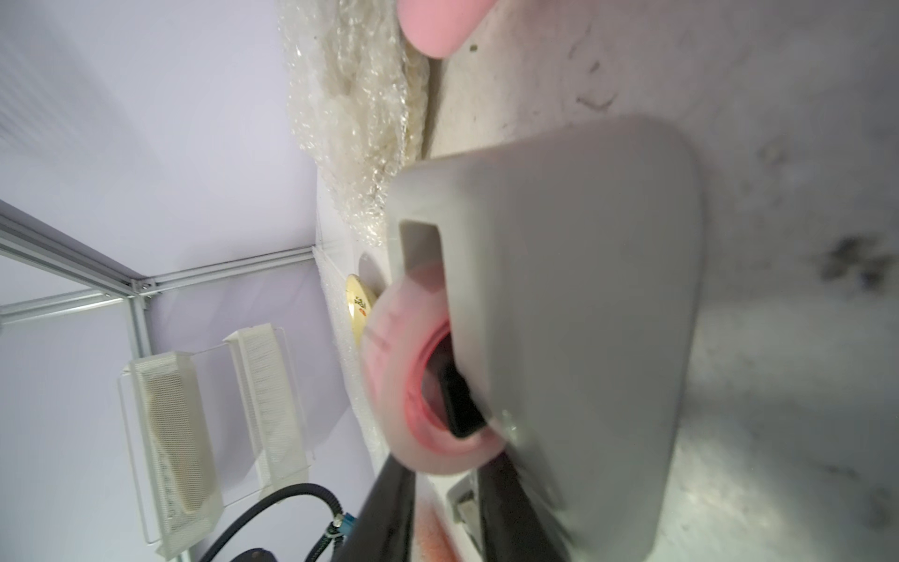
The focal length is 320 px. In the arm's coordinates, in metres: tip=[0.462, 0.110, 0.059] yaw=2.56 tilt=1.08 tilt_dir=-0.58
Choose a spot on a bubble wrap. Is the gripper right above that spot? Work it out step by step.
Bubble wrap: at (357, 96)
Spot straight below the gripper: (555, 400)
Error right in the image ~ -0.105 m
Error up in the image ~ 0.092 m
Image right, in the arm's axes = (cos(yaw), sin(yaw)) = (cos(2.56), sin(2.56)) = (-0.836, 0.549)
Image up, in the arm's axes = (-sin(yaw), cos(yaw)) = (-0.549, -0.836)
Move = error right * image right + error up * image up = -0.105 * (-0.836, 0.549) + 0.092 * (-0.549, -0.836) = (0.037, -0.135) m
Goal = tip + move = (0.462, 0.110) + (0.037, -0.135) = (0.499, -0.025) m
Length of the move = sqrt(0.037**2 + (-0.135)**2) = 0.140 m
Lined up (within 0.02 m)? 0.140 >= 0.02, so no
